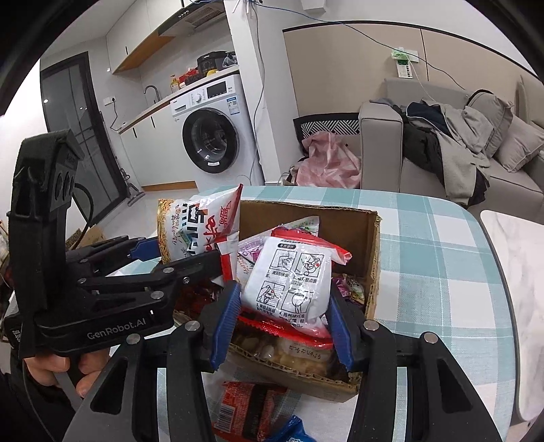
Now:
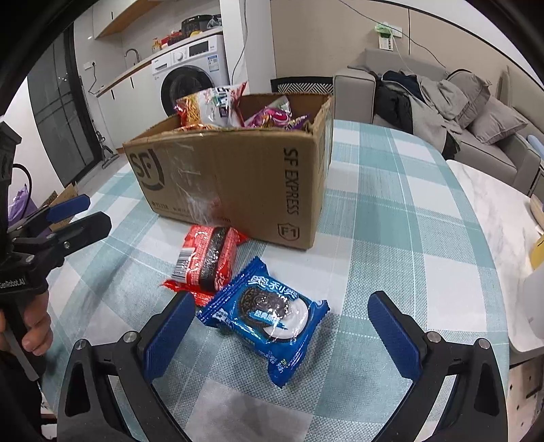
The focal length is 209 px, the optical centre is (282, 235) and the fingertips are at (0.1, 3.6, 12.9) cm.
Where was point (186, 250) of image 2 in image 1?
[227, 407]
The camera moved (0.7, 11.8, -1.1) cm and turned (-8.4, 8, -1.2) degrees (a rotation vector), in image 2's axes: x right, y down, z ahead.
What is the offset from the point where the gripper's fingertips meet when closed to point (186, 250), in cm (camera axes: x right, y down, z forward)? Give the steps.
Same point in image 1: (227, 407)
Lens distortion: too large to triangulate
Estimated depth ≈ 15.5 cm
Right of the camera ≈ -7.7 cm
Down from the camera ≈ 1.2 cm
From the fingertips = (right, down, depth) - fingertips = (-7.7, 1.2, 15.5) - (0.1, 3.6, 12.9) = (-7.8, -2.4, 2.6) cm
Between the fingers? no
